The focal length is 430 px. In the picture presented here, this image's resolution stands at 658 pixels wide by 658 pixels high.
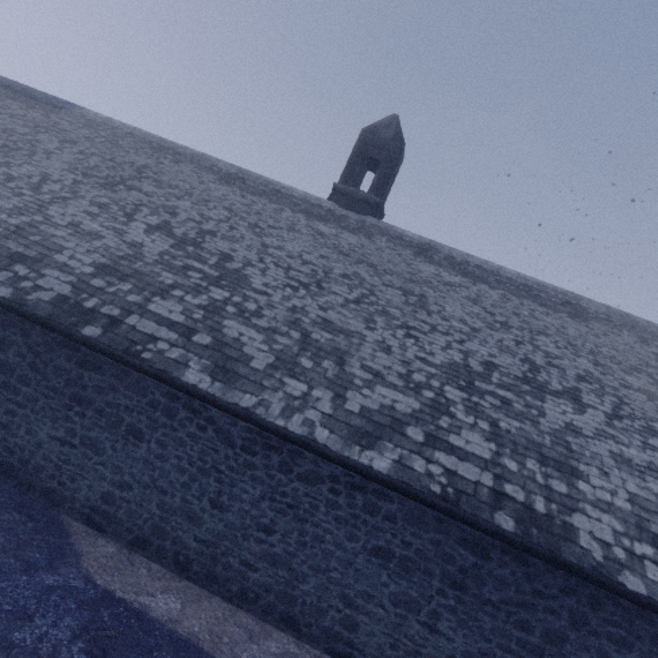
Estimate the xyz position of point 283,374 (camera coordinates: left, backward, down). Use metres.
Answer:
(0.84, -8.44, 0.84)

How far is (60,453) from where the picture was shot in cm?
815

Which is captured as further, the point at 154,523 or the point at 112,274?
the point at 112,274

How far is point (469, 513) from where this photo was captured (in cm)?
702

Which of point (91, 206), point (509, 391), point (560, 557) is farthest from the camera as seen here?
point (91, 206)

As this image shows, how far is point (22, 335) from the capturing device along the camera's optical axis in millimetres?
8475

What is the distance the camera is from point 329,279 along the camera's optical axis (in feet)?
37.4

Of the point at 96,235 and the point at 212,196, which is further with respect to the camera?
the point at 212,196

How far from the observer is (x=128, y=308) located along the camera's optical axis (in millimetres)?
8895

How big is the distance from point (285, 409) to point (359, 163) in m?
10.2

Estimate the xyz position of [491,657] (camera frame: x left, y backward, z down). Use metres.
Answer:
(-2.53, -6.95, 5.03)

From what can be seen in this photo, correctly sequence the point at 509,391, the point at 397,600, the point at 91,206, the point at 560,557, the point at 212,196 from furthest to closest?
the point at 212,196 > the point at 91,206 > the point at 509,391 > the point at 397,600 > the point at 560,557

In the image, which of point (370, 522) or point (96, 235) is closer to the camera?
point (370, 522)

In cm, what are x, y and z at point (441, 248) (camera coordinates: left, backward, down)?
(-376, -1396, -269)

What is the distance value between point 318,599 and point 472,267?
399 inches

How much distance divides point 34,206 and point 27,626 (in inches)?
359

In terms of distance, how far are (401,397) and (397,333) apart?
2.03 metres

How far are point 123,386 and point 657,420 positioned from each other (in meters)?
11.4

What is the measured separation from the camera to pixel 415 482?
7.25 m

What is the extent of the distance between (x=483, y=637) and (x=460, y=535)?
1475mm

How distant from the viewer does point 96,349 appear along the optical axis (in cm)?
807

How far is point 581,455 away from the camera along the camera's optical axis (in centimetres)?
840

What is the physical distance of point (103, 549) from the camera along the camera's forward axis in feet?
24.8
